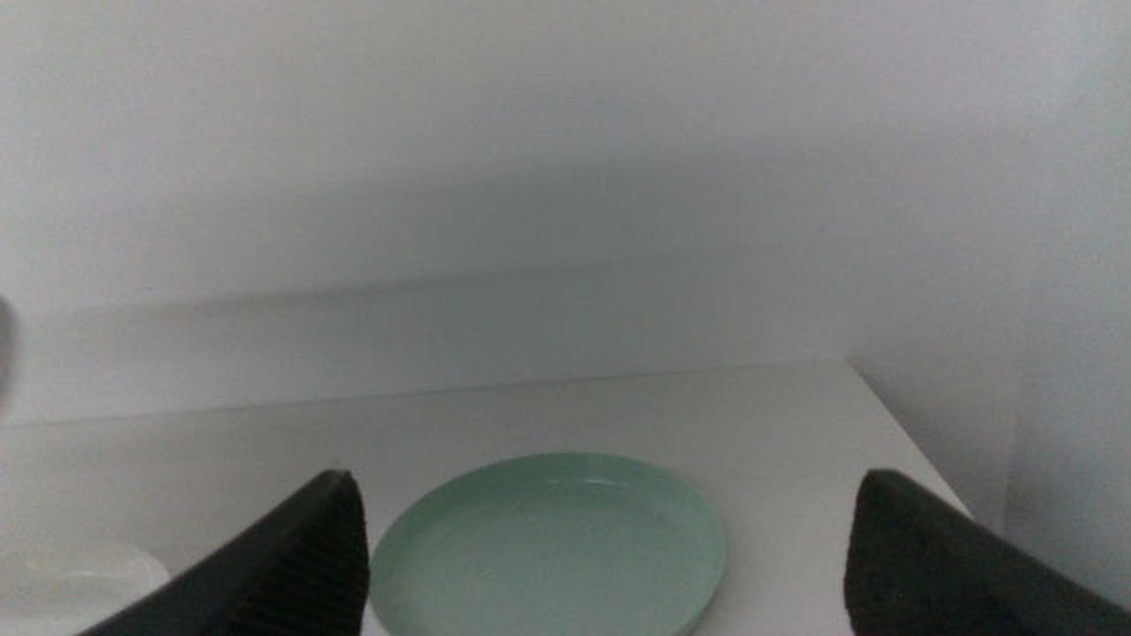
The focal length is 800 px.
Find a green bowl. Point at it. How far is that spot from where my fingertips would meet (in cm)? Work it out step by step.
Where the fingertips would meet: pixel (610, 529), depth: about 11.9 cm
Green bowl: pixel (550, 548), depth: about 45.3 cm
Ahead = object depth - fingertip depth = 45.3 - 11.9 = 33.4 cm
Right of the fingertips: about -1.5 cm
Down from the fingertips: about 10.0 cm
Straight-line distance = sqrt(ahead^2 + right^2 + down^2) = sqrt(33.4^2 + (-1.5)^2 + 10.0^2) = 34.9 cm
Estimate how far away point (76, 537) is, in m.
0.506
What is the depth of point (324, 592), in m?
0.100
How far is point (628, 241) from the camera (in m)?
0.635
